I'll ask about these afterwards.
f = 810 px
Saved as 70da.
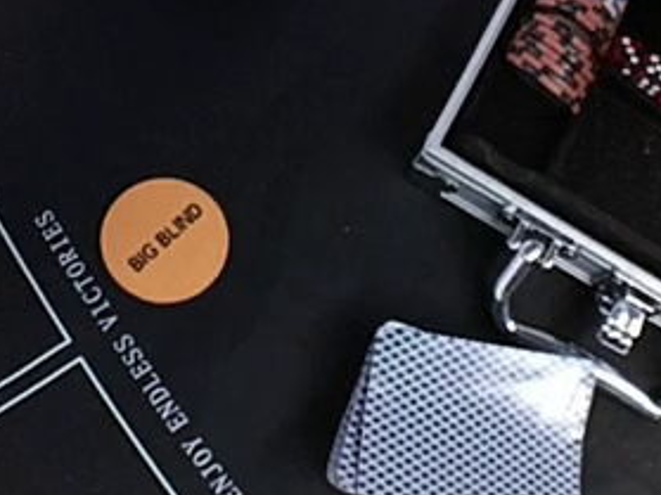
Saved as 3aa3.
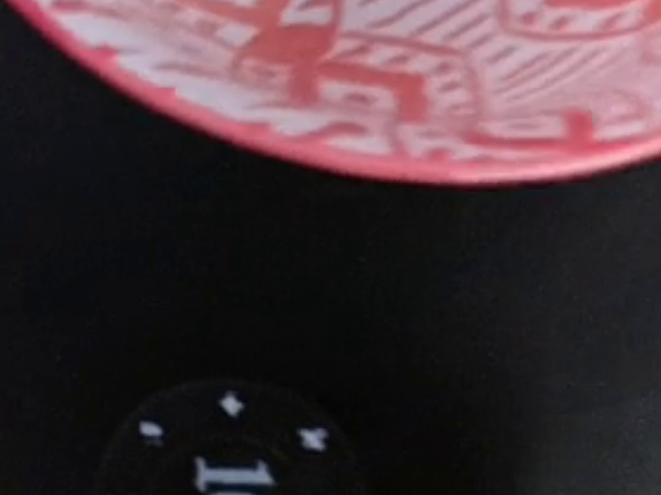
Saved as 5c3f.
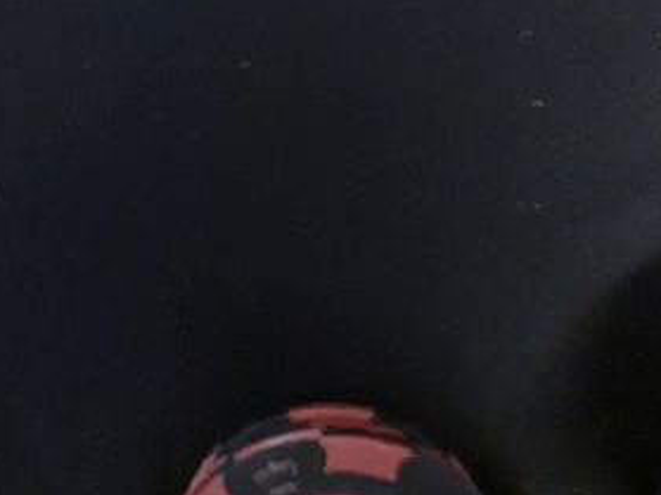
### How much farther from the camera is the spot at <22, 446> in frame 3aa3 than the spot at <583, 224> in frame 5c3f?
25 mm

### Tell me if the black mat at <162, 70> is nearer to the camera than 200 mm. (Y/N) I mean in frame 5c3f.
Y

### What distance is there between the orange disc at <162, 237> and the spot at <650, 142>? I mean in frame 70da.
218 mm

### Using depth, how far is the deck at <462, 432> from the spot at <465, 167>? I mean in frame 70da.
97 mm

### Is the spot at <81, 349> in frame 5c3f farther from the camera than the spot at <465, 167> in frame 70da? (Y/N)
N

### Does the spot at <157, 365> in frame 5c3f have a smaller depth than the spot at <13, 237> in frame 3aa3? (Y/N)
Y

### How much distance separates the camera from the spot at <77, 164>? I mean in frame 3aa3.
122 mm

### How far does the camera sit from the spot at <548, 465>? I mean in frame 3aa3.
121 mm

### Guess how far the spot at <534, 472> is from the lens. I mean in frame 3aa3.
121 mm

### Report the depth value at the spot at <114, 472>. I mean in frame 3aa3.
107 mm

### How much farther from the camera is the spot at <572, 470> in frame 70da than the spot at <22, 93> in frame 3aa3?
160 mm

